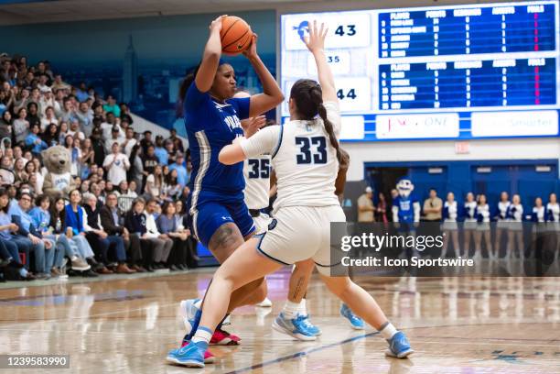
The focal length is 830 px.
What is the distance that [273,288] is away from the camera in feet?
38.7

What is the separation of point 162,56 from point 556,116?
10237 millimetres

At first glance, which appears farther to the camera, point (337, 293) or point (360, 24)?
point (360, 24)

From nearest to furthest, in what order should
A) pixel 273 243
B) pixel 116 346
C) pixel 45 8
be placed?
1. pixel 273 243
2. pixel 116 346
3. pixel 45 8

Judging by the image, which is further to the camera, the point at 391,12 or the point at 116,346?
the point at 391,12

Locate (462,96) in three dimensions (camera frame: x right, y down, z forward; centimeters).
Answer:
(426, -210, 1933)

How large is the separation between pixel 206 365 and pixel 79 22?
1949 cm

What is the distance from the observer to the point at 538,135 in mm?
19531

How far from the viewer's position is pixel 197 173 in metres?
5.59

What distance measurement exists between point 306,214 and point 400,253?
33.7 feet

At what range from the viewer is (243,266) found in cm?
486

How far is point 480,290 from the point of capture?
444 inches

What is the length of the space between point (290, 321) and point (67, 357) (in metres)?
1.72

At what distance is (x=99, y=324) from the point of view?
23.2ft

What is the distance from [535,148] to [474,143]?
1.46 metres

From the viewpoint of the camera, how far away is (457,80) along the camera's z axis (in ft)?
63.3

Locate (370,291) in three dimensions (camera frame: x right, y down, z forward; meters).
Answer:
(1.17, 1.36, 10.74)

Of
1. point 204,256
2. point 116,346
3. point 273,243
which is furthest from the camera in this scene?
point 204,256

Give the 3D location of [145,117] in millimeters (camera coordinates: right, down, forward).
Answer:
(-3600, -1843, 22094)

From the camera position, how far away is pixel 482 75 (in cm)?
1911

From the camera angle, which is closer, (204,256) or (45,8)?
(204,256)

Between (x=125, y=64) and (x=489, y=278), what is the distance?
12091mm

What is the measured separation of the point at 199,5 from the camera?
21.6 meters
